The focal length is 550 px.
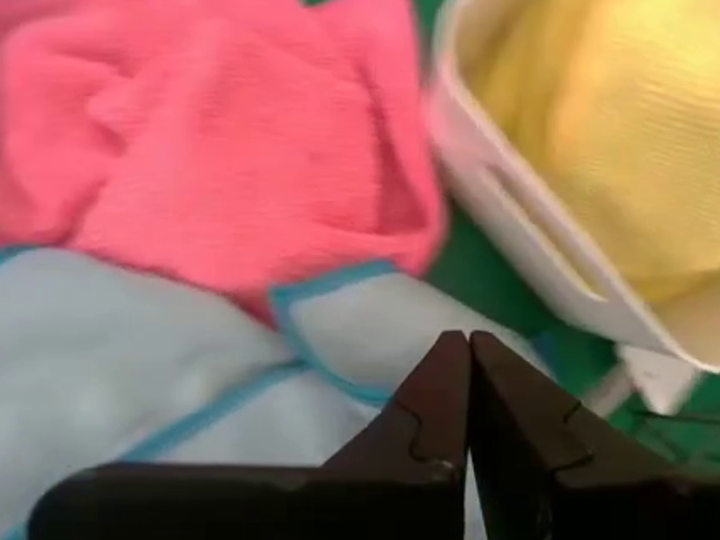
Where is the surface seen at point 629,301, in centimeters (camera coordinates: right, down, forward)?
(7.6, 0.9, 14.9)

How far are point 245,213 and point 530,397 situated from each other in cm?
13.3

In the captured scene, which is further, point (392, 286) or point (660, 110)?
point (392, 286)

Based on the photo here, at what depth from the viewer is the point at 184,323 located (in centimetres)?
18.5

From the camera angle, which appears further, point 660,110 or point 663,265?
point 663,265

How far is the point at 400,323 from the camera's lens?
18.8 centimetres

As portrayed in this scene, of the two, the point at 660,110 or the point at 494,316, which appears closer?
the point at 660,110

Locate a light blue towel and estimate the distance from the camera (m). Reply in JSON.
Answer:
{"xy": [59, 410], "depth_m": 0.181}

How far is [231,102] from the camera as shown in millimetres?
189

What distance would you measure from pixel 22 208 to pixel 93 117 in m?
0.04

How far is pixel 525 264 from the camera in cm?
20.7

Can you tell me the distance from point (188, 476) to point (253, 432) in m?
0.16

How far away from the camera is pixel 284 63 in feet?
0.66

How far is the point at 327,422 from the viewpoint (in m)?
0.18

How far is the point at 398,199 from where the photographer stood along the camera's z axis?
0.21 meters

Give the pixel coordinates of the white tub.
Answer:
[530, 208]

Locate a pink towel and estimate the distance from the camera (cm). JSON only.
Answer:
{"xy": [177, 124], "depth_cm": 18.3}

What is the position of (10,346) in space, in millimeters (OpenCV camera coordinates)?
(-107, 24, 175)

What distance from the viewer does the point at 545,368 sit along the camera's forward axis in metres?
0.22

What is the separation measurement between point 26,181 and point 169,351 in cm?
8.2
